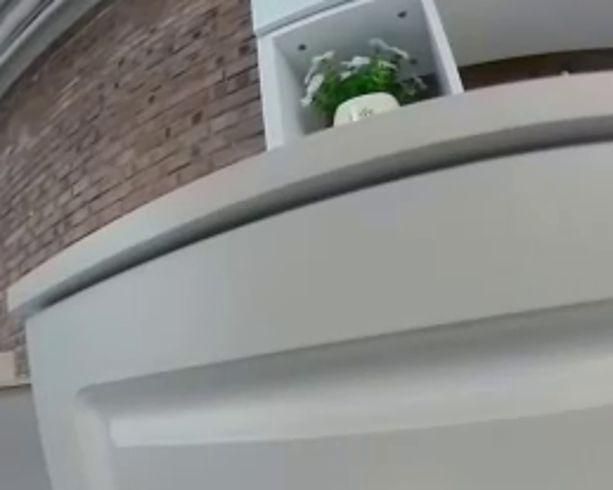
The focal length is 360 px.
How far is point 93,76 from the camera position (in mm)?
1437

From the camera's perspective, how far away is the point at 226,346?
11.6cm

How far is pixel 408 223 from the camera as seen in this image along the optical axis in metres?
0.104

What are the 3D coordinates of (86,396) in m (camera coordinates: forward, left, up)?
(0.142, 0.103, -0.062)

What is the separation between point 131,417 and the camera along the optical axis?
5.24 inches

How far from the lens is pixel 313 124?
2.164ft

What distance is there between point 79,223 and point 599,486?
150.1cm

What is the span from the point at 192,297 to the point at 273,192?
1.79 inches

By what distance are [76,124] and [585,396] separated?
1755mm

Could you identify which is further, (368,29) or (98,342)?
(368,29)

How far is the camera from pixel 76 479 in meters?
0.142

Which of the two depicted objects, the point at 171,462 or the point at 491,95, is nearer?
the point at 491,95

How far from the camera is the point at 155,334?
129 millimetres

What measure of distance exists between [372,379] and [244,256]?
58mm

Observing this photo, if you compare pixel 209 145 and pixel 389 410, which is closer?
pixel 389 410

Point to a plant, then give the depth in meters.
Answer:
(363, 79), 0.584 meters

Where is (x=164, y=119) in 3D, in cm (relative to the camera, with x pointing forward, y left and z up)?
(116.5, 45.1, 41.2)

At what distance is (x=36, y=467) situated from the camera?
0.549m
